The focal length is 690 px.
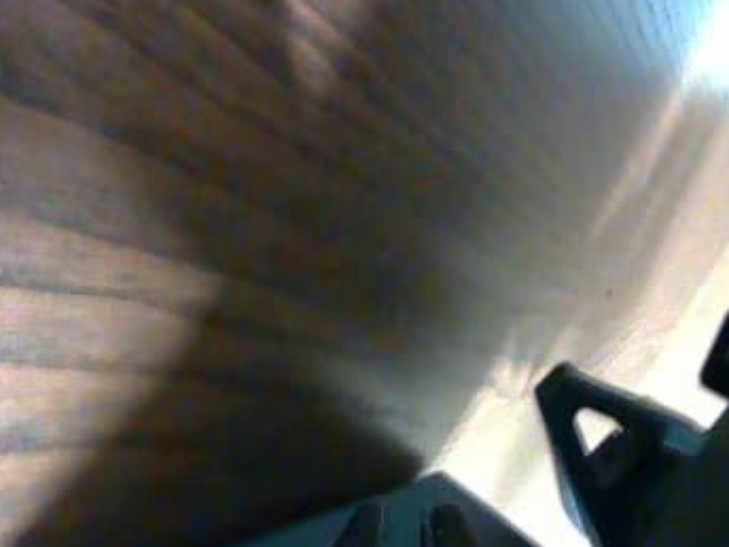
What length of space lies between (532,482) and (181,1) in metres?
0.548

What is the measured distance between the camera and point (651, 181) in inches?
13.01

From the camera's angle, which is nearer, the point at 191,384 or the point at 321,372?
the point at 191,384

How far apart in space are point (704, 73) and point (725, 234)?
53.1 centimetres

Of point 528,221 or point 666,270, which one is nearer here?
point 528,221

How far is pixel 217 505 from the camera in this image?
16.1 centimetres

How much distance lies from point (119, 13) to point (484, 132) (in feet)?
0.336

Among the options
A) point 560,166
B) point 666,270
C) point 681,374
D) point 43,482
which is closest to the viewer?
point 43,482

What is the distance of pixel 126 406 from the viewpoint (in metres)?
0.117

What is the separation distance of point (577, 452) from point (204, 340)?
17.5 centimetres

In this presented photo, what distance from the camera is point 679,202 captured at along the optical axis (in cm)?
42.1

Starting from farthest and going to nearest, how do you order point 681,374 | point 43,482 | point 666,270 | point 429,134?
point 681,374
point 666,270
point 429,134
point 43,482

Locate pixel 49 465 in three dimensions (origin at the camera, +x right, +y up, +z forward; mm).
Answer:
(-49, -30, 110)

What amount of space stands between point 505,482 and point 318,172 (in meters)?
0.395

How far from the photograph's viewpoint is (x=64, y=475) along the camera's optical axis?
114 millimetres

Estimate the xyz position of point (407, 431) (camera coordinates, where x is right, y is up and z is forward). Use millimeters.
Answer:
(16, -56, 242)

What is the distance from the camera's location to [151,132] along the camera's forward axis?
0.092 meters

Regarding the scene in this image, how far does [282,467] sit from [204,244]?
3.39 inches

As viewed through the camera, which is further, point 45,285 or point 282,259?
point 282,259

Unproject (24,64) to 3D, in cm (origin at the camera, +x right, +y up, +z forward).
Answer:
(-3.5, 2.2, 7.5)

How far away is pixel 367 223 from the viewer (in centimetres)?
14.6

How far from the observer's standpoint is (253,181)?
11.2 cm

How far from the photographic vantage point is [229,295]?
4.83 inches
